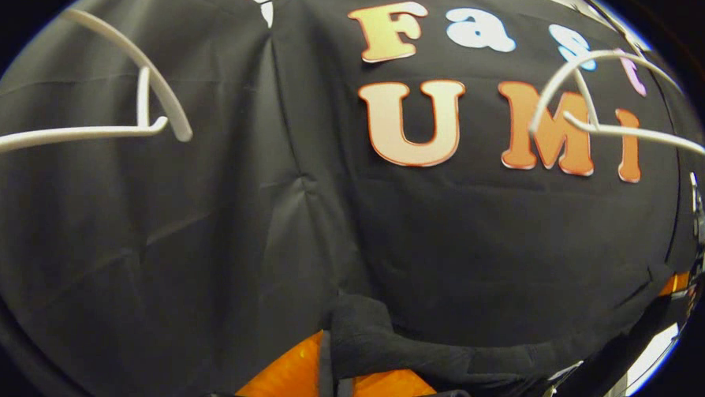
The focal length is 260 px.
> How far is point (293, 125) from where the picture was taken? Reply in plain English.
The camera sees point (293, 125) at a depth of 84.1 centimetres.
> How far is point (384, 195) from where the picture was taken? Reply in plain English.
The camera sees point (384, 195) at a depth of 87.1 centimetres.
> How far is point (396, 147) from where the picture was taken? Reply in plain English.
The camera sees point (396, 147) at a depth of 80.1 centimetres.
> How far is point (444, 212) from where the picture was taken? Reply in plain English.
The camera sees point (444, 212) at a depth of 81.1 centimetres.
